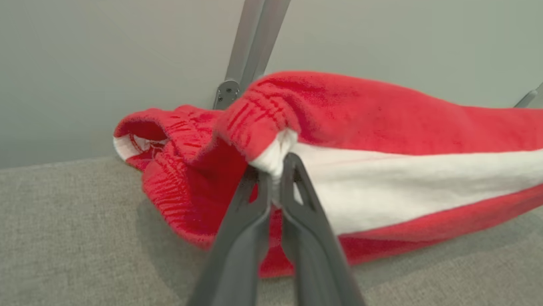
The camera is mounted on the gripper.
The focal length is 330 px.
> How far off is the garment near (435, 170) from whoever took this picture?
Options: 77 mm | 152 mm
152 mm
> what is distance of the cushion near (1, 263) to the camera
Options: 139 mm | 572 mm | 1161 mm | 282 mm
139 mm
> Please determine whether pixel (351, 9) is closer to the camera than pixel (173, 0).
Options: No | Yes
No
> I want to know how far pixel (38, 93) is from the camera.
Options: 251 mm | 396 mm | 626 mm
396 mm
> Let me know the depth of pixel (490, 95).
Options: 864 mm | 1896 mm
864 mm
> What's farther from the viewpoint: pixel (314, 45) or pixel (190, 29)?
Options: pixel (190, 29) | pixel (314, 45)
pixel (314, 45)
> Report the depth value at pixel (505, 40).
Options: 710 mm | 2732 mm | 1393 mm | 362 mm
710 mm
